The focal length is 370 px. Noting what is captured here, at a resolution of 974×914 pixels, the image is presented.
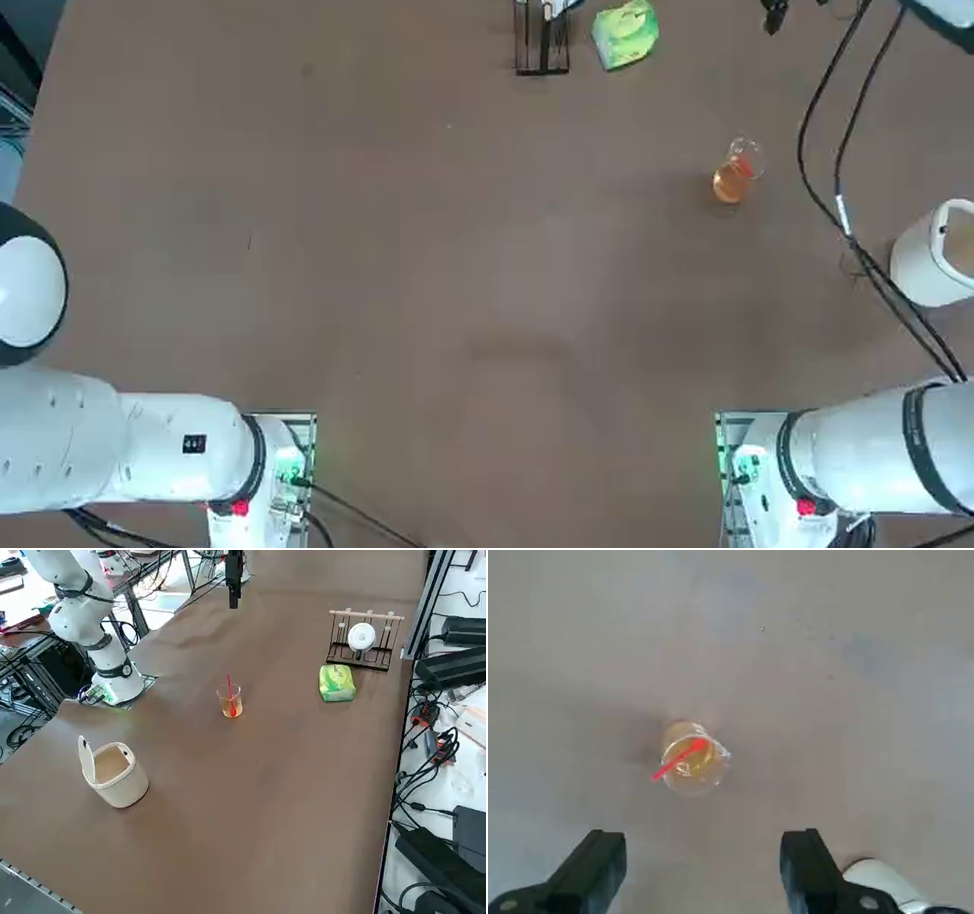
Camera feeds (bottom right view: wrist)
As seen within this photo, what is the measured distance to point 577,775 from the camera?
0.502 m

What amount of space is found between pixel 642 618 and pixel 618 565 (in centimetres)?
7.0

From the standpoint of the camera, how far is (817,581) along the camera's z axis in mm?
499

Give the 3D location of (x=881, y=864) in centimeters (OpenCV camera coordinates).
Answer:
(25.8, 22.7, 62.8)

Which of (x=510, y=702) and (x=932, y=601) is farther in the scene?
(x=932, y=601)

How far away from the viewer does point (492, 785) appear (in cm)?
48.3

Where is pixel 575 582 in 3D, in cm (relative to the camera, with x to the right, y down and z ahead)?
(-19.3, -18.6, 44.1)

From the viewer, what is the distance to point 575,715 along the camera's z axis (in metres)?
0.481

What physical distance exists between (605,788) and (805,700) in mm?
316

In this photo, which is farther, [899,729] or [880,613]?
[899,729]

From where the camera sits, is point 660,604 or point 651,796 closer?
point 660,604

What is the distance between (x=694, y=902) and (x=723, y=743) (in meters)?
0.270

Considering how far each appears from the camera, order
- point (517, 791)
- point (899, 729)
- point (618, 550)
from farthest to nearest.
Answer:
point (899, 729)
point (517, 791)
point (618, 550)

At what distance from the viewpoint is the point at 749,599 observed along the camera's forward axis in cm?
48.8

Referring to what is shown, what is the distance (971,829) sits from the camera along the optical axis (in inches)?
26.30

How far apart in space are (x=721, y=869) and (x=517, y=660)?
1.391 ft

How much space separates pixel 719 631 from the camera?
0.490m

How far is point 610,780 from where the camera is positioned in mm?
513

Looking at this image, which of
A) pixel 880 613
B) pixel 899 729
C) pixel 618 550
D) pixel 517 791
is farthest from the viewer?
pixel 899 729

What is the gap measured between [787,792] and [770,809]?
0.038 meters

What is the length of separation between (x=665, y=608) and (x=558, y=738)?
0.224m

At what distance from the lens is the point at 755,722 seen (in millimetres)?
534

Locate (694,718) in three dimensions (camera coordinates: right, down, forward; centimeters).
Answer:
(-5.2, -1.9, 51.4)
